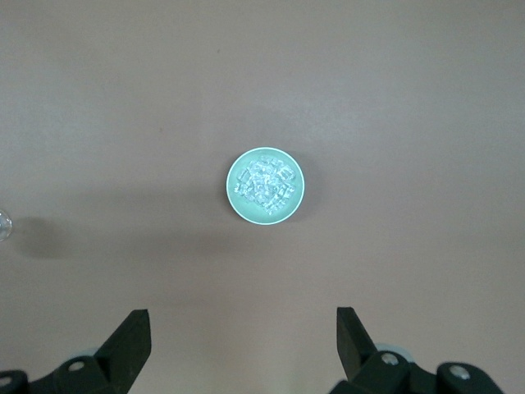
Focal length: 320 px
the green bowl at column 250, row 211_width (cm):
14
